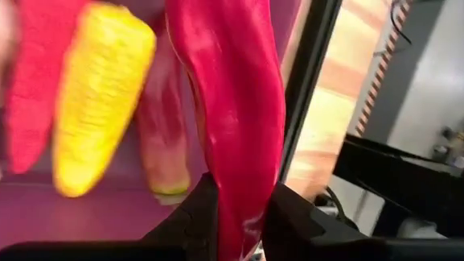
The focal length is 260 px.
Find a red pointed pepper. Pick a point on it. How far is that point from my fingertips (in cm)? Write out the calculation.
Where the fingertips would meet: pixel (243, 188), depth ~ 10.9 cm
Red pointed pepper: pixel (220, 29), depth ~ 8.1 cm
Ahead = object depth - fingertip depth = 8.1 - 10.9 = -2.8 cm
Right of the fingertips ~ -1.0 cm
Down from the fingertips ~ -5.4 cm
Distance = sqrt(ahead**2 + right**2 + down**2) = sqrt((-2.8)**2 + (-1.0)**2 + (-5.4)**2) = 6.2 cm
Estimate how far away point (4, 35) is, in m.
0.12
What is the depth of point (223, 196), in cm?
9.1
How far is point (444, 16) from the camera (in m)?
1.48
